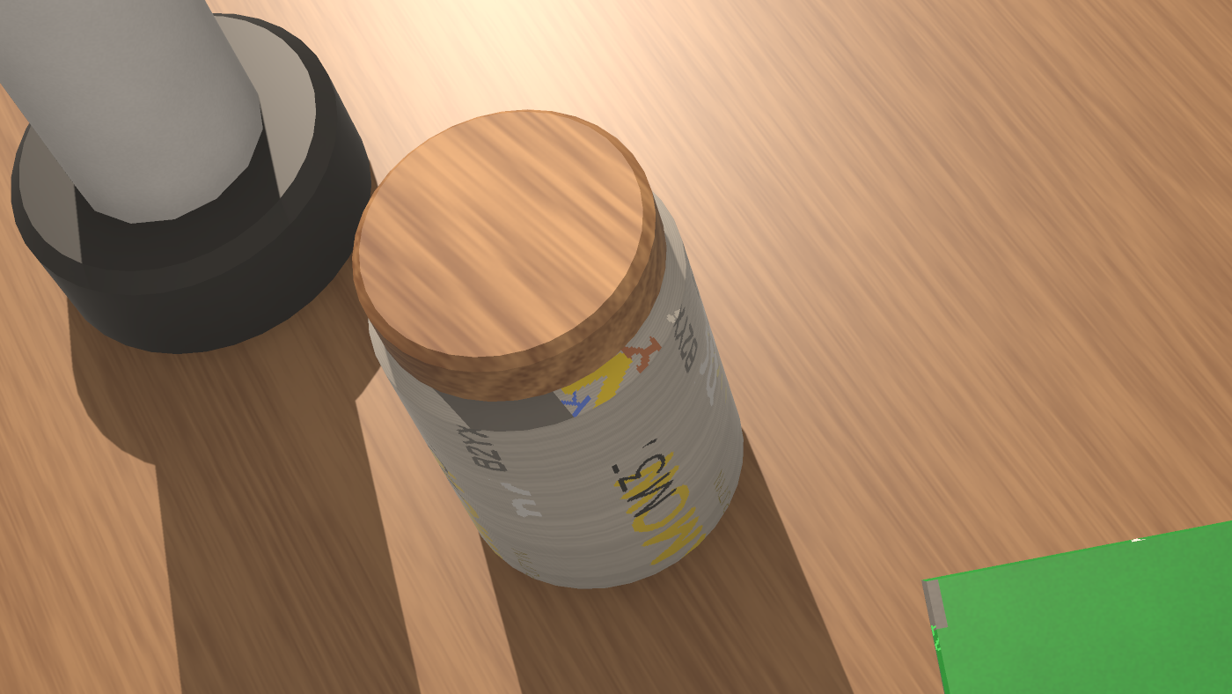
Q: What is the distance between the camera and the jar seen at x=551, y=346? Use meters. Just the number.
A: 0.387
Q: Work out how far the surface at x=452, y=464 is from the camera's viewpoint. Use meters. Just the number.
A: 0.428
Q: Let me know the depth of the surface at x=56, y=233. Use meters. Just the number.
A: 0.505
Q: Can you tell how far the surface at x=381, y=279 is from the camera? Use meters. Just the number.
A: 0.401
Q: Guess how far the surface at x=1160, y=525 is from the lens. Use meters. Just the number.
A: 0.450
Q: At what distance from the camera does the surface at x=438, y=176 appear? Use meters. Just the number.
A: 0.411
Q: I want to know how far the surface at x=157, y=117 is from the camera. Use meters. Just the number.
A: 0.473
